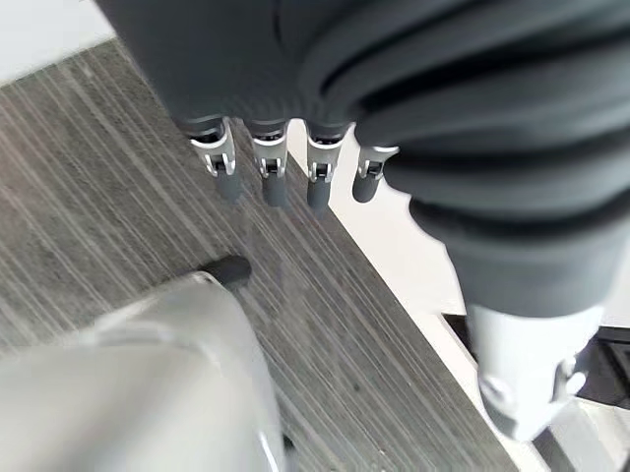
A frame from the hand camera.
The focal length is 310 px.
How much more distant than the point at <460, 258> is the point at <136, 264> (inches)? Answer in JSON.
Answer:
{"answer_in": 18.2}
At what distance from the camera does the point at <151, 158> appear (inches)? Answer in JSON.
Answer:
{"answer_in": 22.3}
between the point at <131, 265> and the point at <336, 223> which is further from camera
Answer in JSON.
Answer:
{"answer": "point at <336, 223>"}
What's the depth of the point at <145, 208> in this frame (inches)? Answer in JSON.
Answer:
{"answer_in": 22.0}
